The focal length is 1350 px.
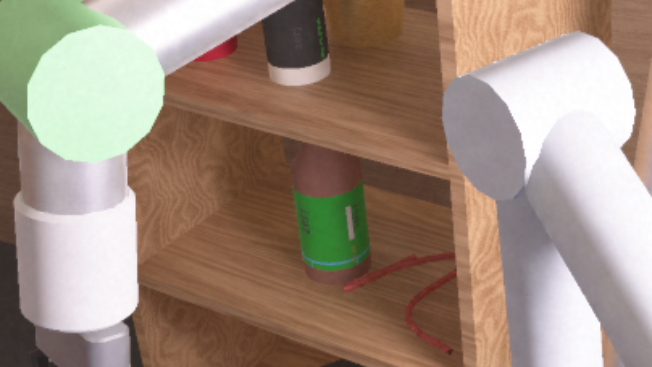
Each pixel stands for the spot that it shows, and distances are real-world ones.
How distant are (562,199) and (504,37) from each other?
32.1 cm

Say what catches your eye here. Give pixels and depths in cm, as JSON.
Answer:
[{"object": "bottle", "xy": [331, 214], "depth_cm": 117.6}]

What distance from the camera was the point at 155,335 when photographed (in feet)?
4.328

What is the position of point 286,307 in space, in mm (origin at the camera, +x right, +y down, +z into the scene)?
(-34, 109, 1189)

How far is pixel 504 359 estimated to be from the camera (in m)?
1.074

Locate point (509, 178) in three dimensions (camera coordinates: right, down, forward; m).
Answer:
(0.094, -0.002, 0.689)

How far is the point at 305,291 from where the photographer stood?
120.8 cm

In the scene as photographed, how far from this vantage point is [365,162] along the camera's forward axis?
1555 millimetres

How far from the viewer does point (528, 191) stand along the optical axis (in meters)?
0.683

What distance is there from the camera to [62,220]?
0.715 meters

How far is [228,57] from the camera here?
116.7 cm

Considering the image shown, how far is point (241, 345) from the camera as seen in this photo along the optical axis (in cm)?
143.2
